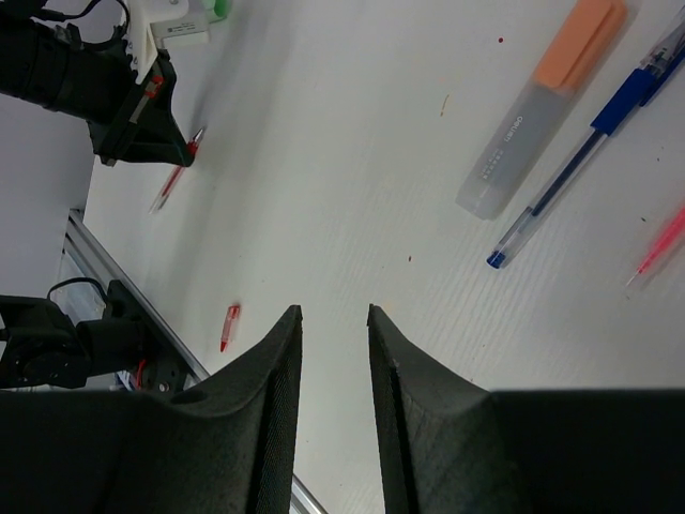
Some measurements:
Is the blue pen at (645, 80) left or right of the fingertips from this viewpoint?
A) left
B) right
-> B
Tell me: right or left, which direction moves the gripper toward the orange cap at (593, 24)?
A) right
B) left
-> A
